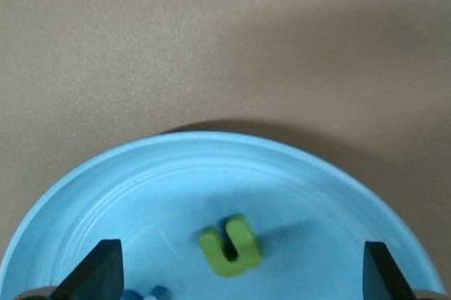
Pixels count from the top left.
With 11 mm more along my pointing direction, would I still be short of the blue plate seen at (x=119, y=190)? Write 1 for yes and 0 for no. 1
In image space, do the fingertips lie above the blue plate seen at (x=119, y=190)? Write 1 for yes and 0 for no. 0
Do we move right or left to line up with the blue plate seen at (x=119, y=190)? left
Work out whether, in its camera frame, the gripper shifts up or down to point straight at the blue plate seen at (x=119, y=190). up
